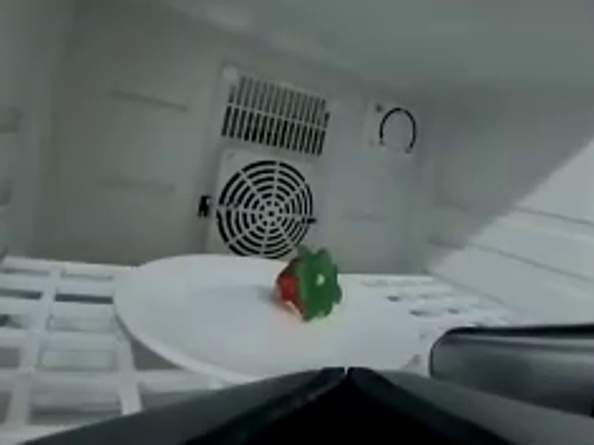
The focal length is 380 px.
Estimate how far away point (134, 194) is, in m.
0.241
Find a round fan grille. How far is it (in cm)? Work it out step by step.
Pixel: (265, 199)
Opposite edges: (215, 209), (310, 209)
Apparent size = 310 - 215 = 95 px
Physical size ≈ 7.6 cm
Depth = focal length · physical size / apparent size = 380 · 7.6 / 95 = 30.4 cm
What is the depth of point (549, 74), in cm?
24.7
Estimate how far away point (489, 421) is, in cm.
7.0
